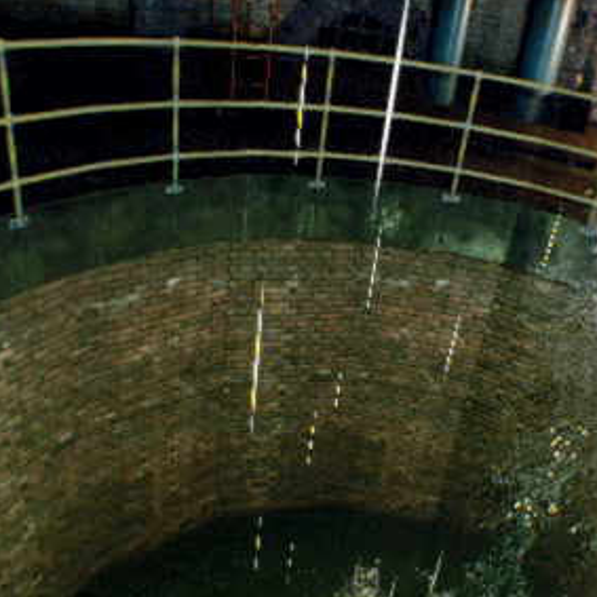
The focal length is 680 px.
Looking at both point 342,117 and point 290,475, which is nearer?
point 342,117

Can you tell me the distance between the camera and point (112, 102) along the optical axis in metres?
7.97

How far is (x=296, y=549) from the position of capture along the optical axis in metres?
10.1

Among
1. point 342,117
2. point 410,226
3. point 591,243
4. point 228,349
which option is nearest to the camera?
point 591,243

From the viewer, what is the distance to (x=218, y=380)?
8233 mm

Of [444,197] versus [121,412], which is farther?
[121,412]

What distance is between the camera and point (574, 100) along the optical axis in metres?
8.79

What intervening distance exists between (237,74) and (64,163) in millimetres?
3505

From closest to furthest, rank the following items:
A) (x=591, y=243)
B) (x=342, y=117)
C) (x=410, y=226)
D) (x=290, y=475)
(x=591, y=243) < (x=410, y=226) < (x=342, y=117) < (x=290, y=475)

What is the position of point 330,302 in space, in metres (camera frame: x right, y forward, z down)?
(0.42, 8.05, 0.05)

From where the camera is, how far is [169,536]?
9031mm

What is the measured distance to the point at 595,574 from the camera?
806 centimetres

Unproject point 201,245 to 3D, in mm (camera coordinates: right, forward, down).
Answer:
(-960, 7200, -543)

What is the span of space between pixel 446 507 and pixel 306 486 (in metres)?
2.00

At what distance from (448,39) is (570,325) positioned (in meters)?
4.25

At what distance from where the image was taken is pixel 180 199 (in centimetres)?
649

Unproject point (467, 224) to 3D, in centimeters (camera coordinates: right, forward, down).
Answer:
(185, 713, -80)

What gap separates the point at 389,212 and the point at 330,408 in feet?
9.72

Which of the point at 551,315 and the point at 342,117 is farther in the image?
the point at 342,117

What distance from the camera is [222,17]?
364 inches

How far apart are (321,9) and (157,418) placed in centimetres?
576

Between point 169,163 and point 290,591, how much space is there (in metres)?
7.13

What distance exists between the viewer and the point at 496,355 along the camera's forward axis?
8034 millimetres
